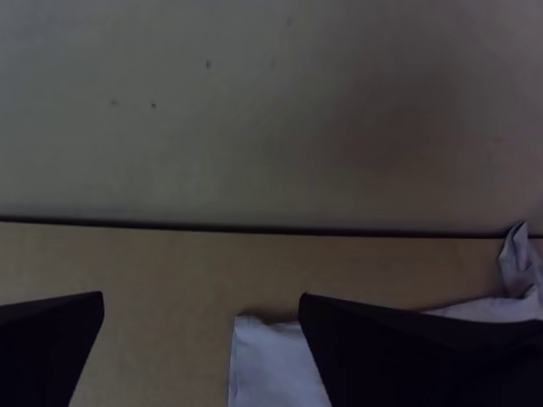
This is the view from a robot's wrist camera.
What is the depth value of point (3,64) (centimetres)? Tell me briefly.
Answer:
Roughly 16.4 centimetres from the viewpoint.
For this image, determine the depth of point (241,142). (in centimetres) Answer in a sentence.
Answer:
It's about 26.5 centimetres away.
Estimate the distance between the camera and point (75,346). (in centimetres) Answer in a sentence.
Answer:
Its depth is about 7.2 centimetres.
